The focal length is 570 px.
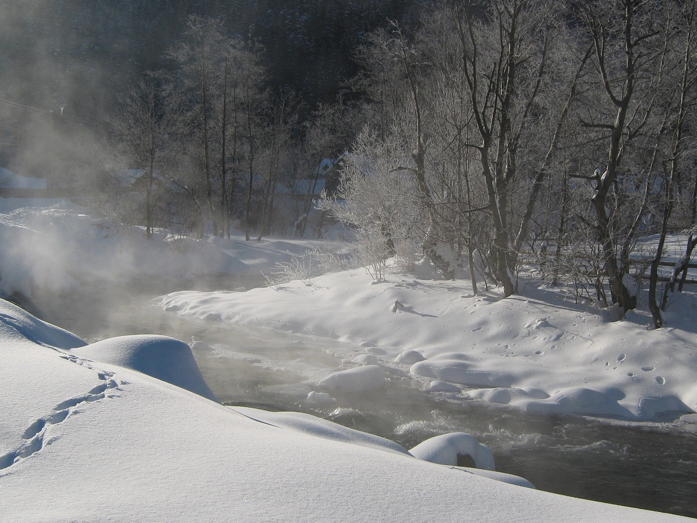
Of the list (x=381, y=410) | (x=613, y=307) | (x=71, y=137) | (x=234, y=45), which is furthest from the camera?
(x=71, y=137)

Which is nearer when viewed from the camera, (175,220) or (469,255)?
(469,255)

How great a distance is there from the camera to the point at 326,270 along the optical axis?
642 inches

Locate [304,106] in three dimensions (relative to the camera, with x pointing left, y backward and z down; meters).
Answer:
(3.54, -46.08, -12.47)

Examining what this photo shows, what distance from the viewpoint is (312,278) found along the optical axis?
49.9 ft

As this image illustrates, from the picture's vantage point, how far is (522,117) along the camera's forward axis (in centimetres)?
1176

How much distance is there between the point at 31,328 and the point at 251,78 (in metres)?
23.0

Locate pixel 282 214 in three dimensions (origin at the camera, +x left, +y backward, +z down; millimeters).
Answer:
(4176, -35978, -2922)

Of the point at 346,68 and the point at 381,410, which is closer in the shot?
the point at 381,410

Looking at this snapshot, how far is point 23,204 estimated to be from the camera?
992 inches

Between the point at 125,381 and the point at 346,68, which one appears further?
the point at 346,68

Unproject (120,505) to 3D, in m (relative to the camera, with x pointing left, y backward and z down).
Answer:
(0.93, -2.31, 0.99)

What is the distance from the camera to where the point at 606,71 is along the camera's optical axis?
10570 mm

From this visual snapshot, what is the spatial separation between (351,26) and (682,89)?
2044 inches

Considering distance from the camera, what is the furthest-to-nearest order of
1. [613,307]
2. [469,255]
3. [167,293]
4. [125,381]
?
[167,293] > [469,255] > [613,307] > [125,381]

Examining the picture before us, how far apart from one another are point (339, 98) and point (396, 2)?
24708 millimetres

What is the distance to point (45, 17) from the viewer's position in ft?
176

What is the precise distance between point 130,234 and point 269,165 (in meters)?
12.2

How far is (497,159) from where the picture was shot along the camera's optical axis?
11.2 metres

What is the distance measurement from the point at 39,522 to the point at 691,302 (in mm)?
10171

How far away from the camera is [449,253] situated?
13.6m

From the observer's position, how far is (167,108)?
94.0ft

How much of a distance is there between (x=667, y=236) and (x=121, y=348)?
12.1m
